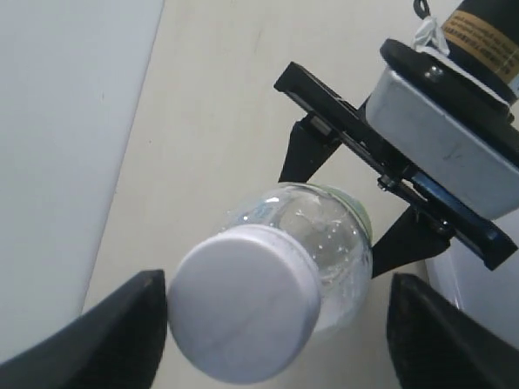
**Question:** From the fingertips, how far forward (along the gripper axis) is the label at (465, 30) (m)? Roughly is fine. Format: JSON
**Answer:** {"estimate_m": 0.12}

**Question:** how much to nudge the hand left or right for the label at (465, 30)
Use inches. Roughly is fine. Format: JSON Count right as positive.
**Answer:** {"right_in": 4}

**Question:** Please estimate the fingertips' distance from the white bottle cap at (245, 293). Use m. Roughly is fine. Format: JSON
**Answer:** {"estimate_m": 0.02}

